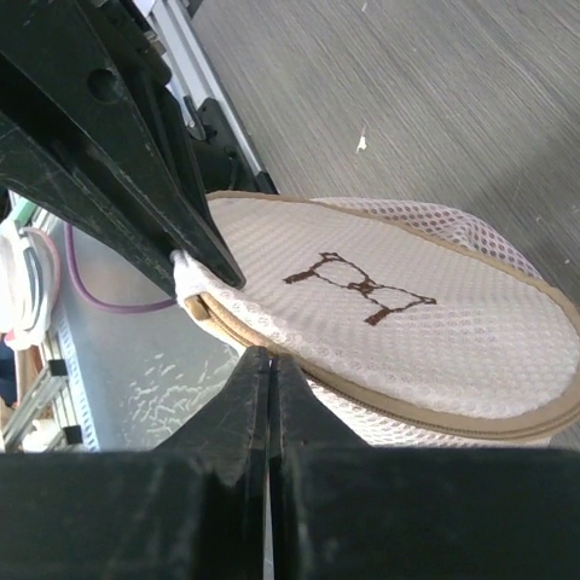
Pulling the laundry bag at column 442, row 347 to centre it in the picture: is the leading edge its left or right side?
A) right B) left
B
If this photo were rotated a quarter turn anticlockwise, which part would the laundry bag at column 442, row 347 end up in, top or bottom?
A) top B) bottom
A
